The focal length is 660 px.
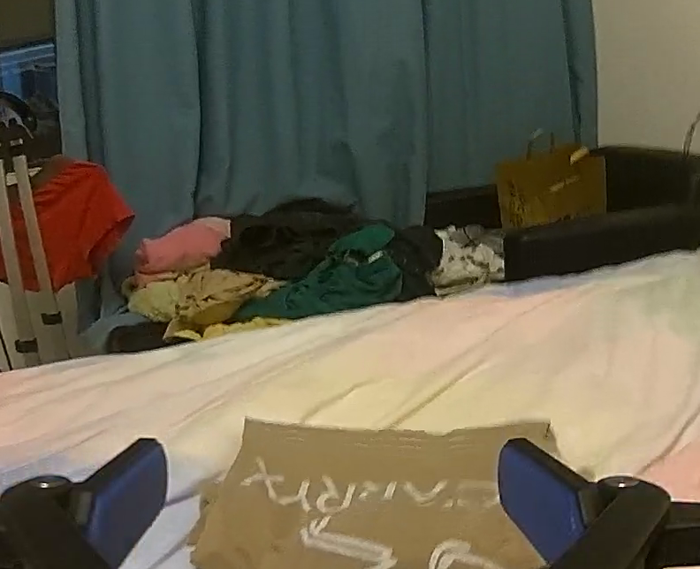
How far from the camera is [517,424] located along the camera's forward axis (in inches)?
23.18

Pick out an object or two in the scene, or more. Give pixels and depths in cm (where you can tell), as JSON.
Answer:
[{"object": "bed", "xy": [499, 356], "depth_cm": 72.8}, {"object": "tan folded shirt", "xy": [376, 515]}]

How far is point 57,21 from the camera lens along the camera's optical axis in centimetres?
153.2

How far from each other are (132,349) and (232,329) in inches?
9.78

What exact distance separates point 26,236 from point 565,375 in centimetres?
122.0

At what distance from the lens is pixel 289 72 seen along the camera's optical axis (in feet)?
5.708

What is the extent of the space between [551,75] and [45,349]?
166.1 cm

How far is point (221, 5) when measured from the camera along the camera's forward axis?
1658 millimetres

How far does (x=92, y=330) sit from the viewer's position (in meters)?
1.567

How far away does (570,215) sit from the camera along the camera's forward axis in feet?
5.512

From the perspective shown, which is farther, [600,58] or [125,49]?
[600,58]

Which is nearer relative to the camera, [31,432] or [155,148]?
[31,432]

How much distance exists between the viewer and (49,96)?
1.766m

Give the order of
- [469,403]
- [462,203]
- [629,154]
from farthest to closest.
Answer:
[462,203]
[629,154]
[469,403]

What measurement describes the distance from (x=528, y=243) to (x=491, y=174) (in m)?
0.732

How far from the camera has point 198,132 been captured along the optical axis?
5.607 ft

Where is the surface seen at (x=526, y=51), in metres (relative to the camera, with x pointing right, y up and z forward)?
(0.548, 0.723, 1.903)

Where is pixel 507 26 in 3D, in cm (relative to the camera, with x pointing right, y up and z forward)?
(48.5, 79.0, 186.9)
